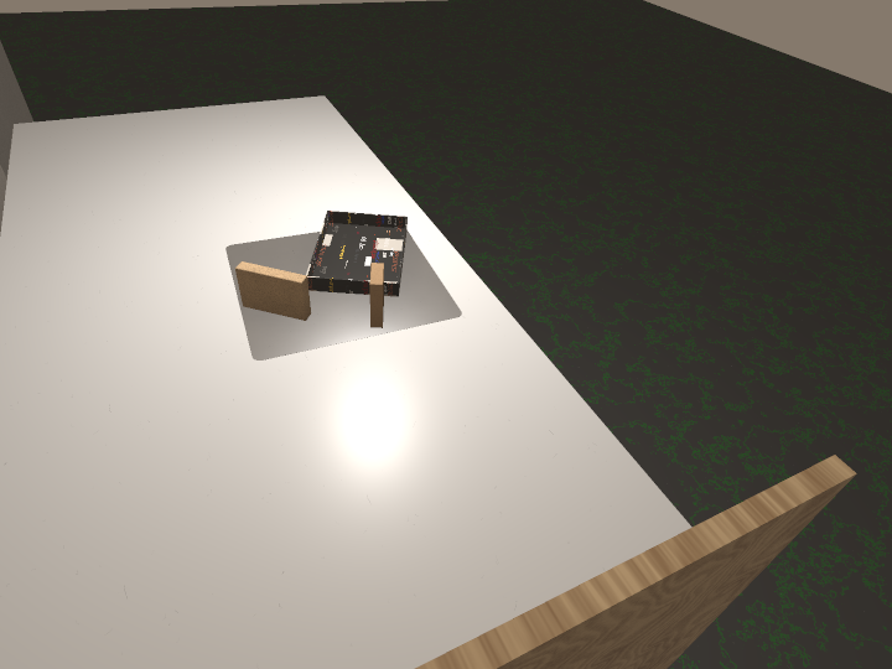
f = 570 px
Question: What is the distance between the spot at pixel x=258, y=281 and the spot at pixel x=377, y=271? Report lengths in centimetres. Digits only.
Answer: 16.9

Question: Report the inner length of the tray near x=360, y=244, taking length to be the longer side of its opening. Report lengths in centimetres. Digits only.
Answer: 19.4

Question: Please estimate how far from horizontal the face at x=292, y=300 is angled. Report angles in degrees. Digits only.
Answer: 90

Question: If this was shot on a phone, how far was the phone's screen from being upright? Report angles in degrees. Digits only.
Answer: 42

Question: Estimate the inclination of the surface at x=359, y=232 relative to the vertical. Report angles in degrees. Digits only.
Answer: 89

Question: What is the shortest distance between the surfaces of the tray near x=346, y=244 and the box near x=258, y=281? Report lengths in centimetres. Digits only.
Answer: 4.9

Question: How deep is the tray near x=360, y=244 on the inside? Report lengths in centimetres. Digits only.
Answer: 2.4

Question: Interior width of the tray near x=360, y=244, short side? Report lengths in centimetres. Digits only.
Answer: 13.8

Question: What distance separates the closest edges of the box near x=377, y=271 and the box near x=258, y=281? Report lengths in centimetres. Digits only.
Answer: 8.8

